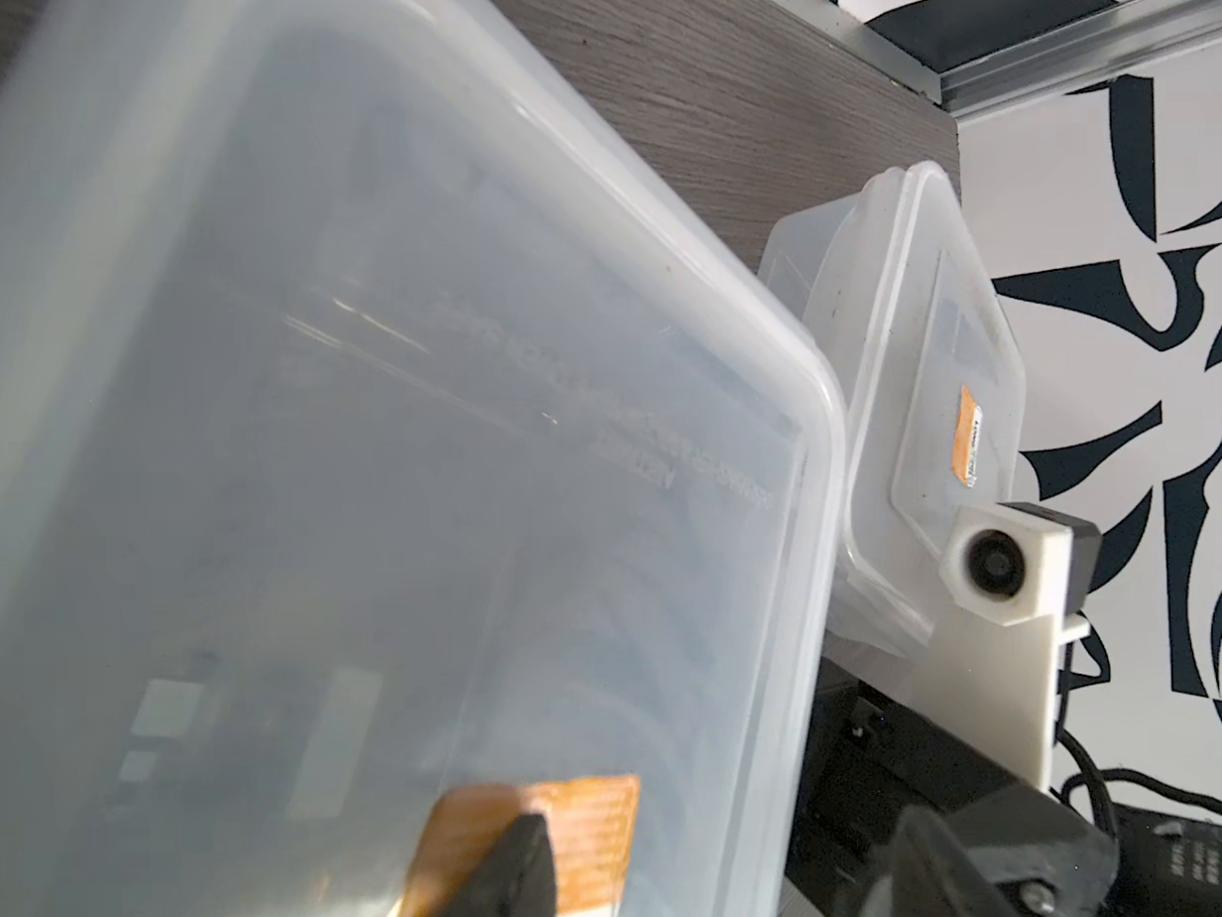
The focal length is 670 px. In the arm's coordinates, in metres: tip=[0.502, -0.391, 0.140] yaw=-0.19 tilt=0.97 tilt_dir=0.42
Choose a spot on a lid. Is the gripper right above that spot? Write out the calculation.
Lid: pixel (905, 320)
Going straight down, the gripper lands at: (583, 794)
Offset right in the image ≈ 0.170 m
Offset up in the image ≈ 0.110 m
Image right, in the arm's axes = (cos(yaw), sin(yaw)) = (cos(-0.19), sin(-0.19)) = (0.982, -0.189)
Image up, in the arm's axes = (-sin(yaw), cos(yaw)) = (0.189, 0.982)
Move = offset right · image right + offset up · image up = 0.170 · (0.982, -0.189) + 0.110 · (0.189, 0.982) = (0.188, 0.076) m
Target = tip + move = (0.502, -0.391) + (0.188, 0.076) = (0.690, -0.315) m
Length of the move = √(0.188² + 0.076²) = 0.203 m
Lined up (within 0.02 m)? 0.203 ≥ 0.02, so no
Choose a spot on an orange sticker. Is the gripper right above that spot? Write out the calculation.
Orange sticker: pixel (971, 411)
Going straight down, the gripper lands at: (583, 794)
Offset right in the image ≈ 0.235 m
Offset up in the image ≈ 0.083 m
Image right, in the arm's axes = (cos(yaw), sin(yaw)) = (cos(-0.19), sin(-0.19)) = (0.982, -0.189)
Image up, in the arm's axes = (-sin(yaw), cos(yaw)) = (0.189, 0.982)
Move = offset right · image right + offset up · image up = 0.235 · (0.982, -0.189) + 0.083 · (0.189, 0.982) = (0.246, 0.037) m
Target = tip + move = (0.502, -0.391) + (0.246, 0.037) = (0.748, -0.354) m
Length of the move = √(0.246² + 0.037²) = 0.249 m
Lined up (within 0.02 m)? 0.249 ≥ 0.02, so no
